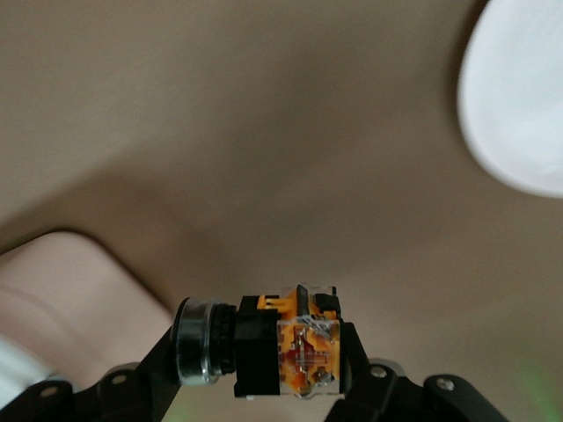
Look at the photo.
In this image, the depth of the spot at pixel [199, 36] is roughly 0.235 meters.
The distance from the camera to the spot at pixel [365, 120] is 0.253 meters.
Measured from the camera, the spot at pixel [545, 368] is 0.394 meters away.
